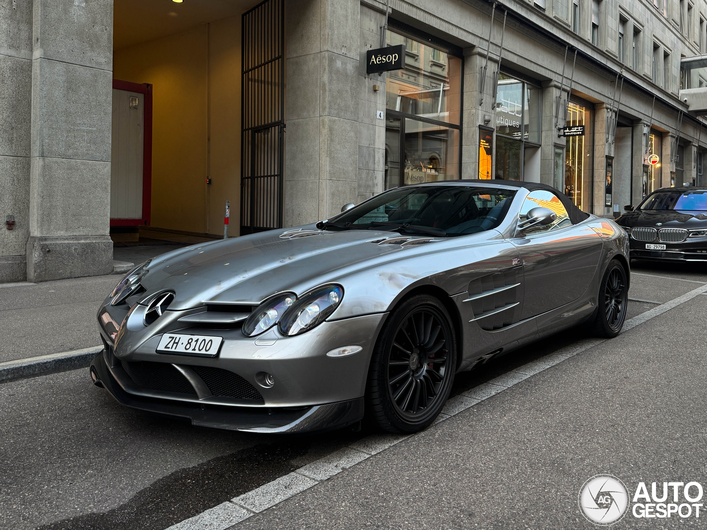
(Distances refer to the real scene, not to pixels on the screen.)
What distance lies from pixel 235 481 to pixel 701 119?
4236 cm

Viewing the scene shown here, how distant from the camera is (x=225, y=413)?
2773mm

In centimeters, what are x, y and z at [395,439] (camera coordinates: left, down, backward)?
(-21, 87, -315)

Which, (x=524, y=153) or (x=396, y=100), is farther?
(x=524, y=153)

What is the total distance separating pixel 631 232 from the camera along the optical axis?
11023 mm

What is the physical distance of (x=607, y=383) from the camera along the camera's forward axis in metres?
4.18

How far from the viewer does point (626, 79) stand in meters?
25.7

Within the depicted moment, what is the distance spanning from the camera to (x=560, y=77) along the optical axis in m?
20.6

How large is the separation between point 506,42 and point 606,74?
29.6 feet

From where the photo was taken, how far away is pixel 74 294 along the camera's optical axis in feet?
23.4

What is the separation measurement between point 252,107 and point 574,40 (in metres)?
12.8

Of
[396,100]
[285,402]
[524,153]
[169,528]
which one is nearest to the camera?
[169,528]

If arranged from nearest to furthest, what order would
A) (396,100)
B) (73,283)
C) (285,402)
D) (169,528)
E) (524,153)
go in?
(169,528) → (285,402) → (73,283) → (396,100) → (524,153)

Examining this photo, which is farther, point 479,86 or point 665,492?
point 479,86

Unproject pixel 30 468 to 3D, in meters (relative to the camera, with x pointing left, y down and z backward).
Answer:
(1.44, 0.90, -2.83)

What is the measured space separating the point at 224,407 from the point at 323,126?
955 cm

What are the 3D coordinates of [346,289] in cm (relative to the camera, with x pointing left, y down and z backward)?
(3, 11, -292)

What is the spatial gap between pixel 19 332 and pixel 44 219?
3247 millimetres

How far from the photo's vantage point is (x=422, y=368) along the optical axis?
3.28 metres

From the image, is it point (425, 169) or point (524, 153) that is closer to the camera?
point (425, 169)

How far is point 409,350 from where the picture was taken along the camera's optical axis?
320cm

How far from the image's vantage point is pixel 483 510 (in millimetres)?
2443

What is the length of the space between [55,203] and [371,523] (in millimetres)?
7216
